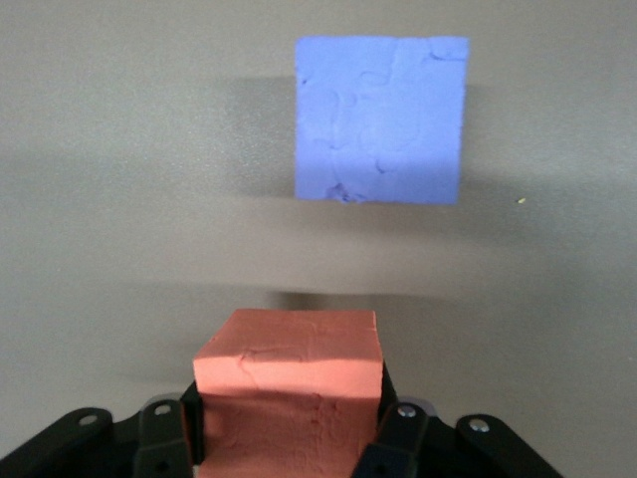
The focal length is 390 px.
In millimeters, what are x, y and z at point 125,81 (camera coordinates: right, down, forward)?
(-102, -85, 200)

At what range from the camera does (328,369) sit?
120mm

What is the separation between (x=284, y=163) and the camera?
204 millimetres

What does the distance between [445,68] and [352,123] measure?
3.8cm

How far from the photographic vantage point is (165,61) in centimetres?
19.7

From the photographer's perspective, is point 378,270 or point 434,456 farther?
point 378,270

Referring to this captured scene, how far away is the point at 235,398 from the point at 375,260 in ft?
0.370

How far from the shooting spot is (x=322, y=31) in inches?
7.53

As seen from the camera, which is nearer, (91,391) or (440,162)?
(440,162)

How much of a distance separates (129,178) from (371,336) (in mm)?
156

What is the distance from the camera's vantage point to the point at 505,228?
20.5cm

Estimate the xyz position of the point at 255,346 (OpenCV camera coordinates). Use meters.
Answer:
(-0.022, 0.035, 0.130)

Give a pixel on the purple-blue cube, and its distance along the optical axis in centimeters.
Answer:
[381,120], 14.2 centimeters

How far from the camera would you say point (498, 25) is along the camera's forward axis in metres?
0.187

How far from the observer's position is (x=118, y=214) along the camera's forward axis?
0.699 feet

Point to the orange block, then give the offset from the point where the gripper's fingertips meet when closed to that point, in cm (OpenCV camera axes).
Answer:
[289, 393], offset (0.0, -1.5, -4.3)

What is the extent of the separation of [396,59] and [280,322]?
0.108 metres

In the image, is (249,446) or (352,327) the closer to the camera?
(249,446)

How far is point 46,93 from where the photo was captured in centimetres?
20.3
